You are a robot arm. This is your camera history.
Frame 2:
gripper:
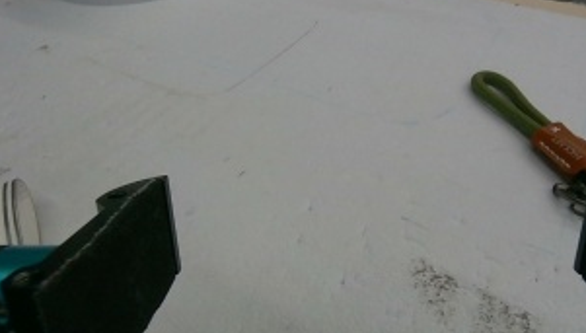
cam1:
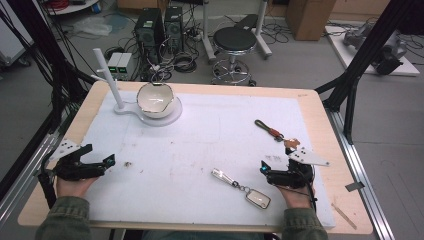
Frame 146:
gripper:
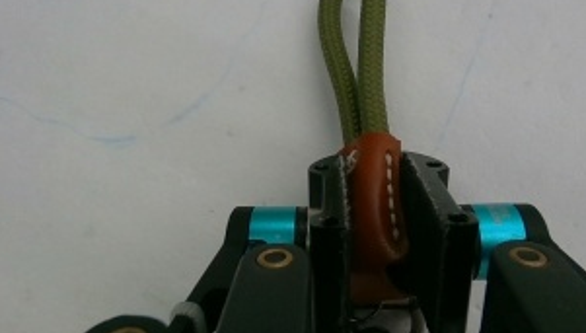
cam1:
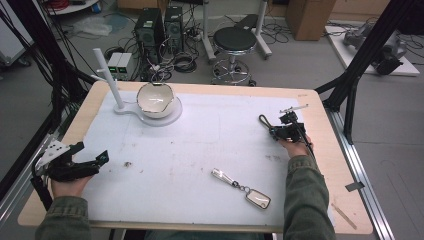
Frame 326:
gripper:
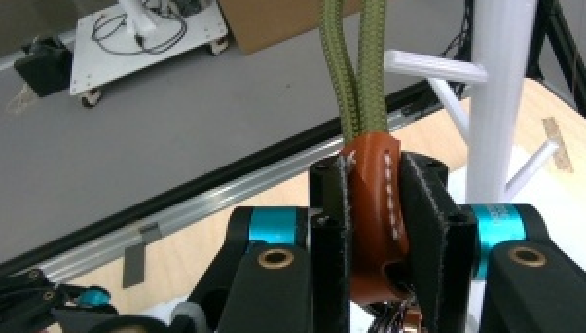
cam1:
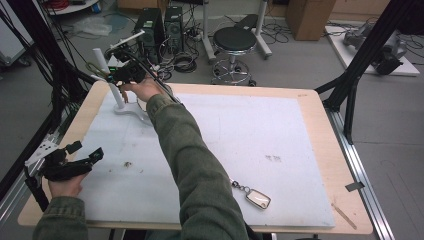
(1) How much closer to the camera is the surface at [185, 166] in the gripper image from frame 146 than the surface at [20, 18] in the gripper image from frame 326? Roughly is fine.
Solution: 199 centimetres
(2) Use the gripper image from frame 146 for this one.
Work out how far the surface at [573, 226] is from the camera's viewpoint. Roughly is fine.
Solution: approx. 11 centimetres
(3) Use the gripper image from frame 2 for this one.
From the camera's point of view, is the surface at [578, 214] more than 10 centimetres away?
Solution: yes
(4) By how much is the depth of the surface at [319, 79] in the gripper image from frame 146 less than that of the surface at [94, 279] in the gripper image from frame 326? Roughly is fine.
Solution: 28 centimetres
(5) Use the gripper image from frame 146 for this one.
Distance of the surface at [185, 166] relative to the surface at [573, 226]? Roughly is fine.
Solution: approx. 11 centimetres
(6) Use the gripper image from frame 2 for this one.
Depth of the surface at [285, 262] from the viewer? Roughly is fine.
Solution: approx. 18 centimetres
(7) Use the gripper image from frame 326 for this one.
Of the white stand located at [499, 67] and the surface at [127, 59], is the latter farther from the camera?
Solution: yes
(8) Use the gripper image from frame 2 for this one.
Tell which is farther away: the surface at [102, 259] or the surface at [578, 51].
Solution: the surface at [578, 51]
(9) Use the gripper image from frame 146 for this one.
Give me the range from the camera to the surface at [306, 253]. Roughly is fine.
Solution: approx. 7 centimetres
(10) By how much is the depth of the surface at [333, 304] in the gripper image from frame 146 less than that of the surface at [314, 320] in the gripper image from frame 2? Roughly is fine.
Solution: 8 centimetres
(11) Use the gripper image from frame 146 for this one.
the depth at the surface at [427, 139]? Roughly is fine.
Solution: approx. 12 centimetres
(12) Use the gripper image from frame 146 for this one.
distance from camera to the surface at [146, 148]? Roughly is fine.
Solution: approx. 13 centimetres
